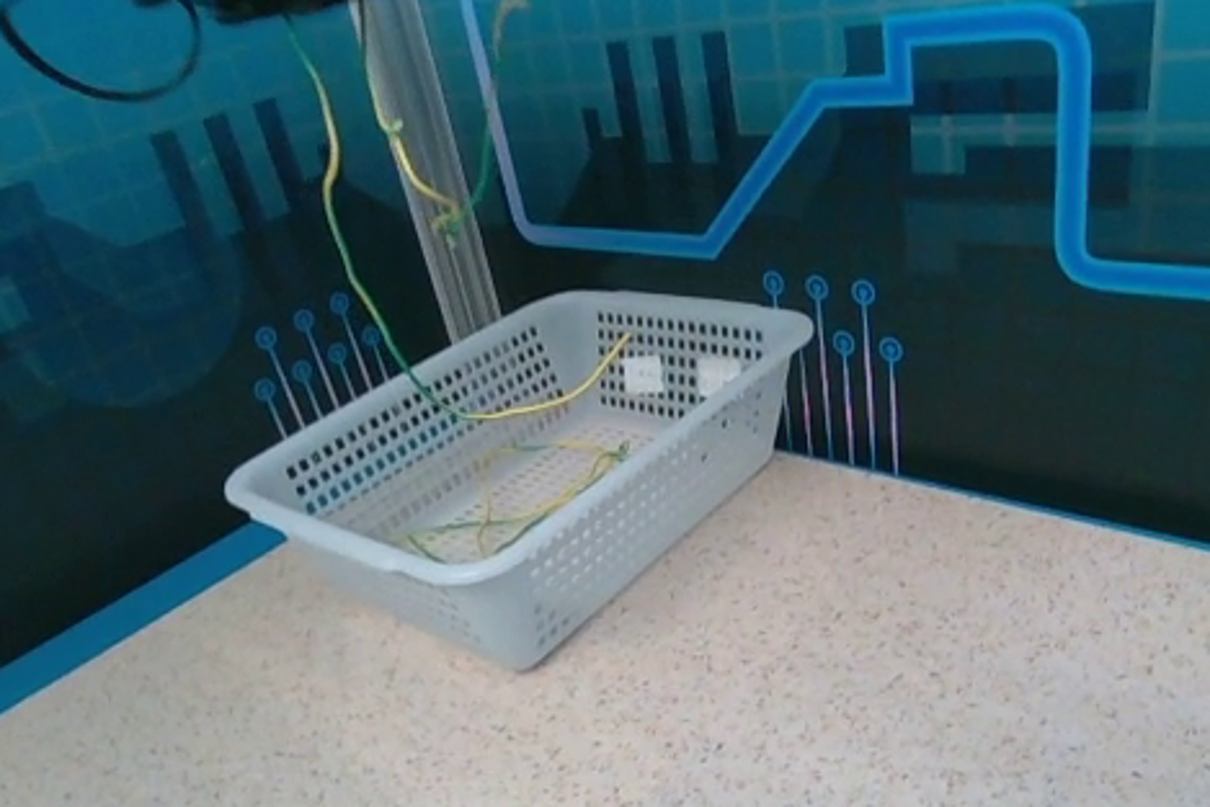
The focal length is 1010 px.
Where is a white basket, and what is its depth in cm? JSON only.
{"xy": [586, 558], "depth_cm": 58.4}
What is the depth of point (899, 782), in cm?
47.6
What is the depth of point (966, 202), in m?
0.599
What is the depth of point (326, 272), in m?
0.851
